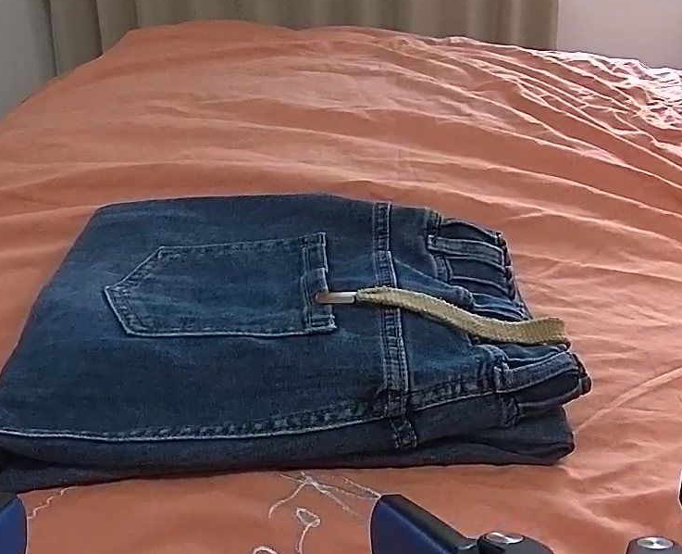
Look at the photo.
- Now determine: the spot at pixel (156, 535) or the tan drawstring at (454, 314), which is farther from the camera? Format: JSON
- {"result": "tan drawstring at (454, 314)"}
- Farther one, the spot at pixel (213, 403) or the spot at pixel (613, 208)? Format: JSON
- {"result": "spot at pixel (613, 208)"}
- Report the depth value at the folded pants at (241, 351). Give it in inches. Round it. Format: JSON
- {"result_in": 15}
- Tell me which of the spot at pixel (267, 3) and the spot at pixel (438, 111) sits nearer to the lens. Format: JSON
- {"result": "spot at pixel (438, 111)"}
